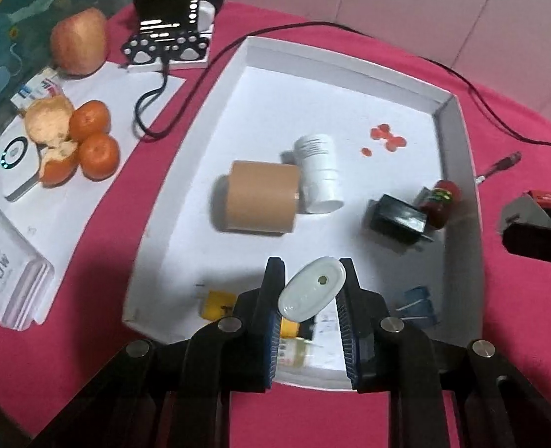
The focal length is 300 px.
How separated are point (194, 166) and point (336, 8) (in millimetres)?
315

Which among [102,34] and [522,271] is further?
[102,34]

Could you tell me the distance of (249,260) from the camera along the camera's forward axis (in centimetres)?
23.4

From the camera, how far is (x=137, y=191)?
0.251 m

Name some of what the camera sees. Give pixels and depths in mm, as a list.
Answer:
- small white oval case (311, 287): 94 mm
- white tray (459, 148): 266 mm
- black charger (398, 218): 234 mm
- white bottle (319, 174): 230 mm
- brown tape roll (261, 196): 205 mm
- apple (80, 40): 250 mm

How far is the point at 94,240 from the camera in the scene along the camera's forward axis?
230 millimetres

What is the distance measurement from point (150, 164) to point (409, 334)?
0.257 meters

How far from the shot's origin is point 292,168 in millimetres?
219

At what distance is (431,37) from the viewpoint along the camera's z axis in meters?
0.338

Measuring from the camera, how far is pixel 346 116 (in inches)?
11.88

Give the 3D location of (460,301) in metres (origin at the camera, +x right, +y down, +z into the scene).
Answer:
(0.153, 0.069, 0.217)

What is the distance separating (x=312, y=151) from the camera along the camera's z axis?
0.770ft

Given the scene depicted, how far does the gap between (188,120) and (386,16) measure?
311 millimetres

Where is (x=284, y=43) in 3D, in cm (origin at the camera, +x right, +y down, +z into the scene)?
(0.6, -19.4, 28.9)

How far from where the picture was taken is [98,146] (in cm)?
23.1

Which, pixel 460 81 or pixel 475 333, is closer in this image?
pixel 475 333

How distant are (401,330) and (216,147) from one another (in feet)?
0.786

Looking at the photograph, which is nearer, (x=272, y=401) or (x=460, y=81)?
(x=272, y=401)
